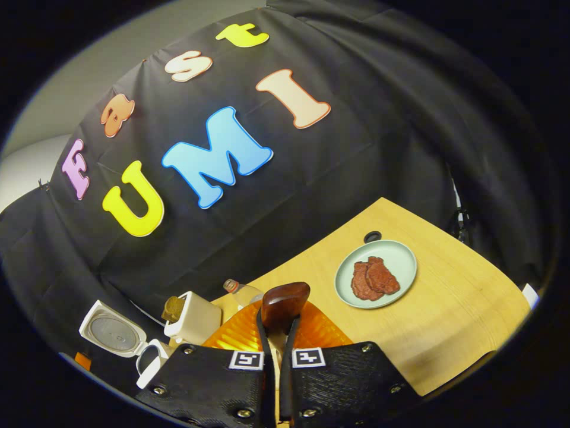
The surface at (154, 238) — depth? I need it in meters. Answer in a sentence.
The surface at (154, 238) appears at a camera distance of 0.699 m.

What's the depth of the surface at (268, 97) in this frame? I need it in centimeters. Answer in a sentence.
In this image, the depth of the surface at (268, 97) is roughly 58.2 cm.

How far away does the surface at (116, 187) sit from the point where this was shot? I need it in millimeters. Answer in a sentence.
The surface at (116, 187) is at a depth of 607 mm.

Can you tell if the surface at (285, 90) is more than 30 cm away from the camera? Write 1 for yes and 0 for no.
1

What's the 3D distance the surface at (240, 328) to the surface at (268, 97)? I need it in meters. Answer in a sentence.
Going straight from the surface at (240, 328) to the surface at (268, 97) covers 0.748 m.

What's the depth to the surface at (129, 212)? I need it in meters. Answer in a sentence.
Looking through the camera, the surface at (129, 212) is about 0.647 m away.

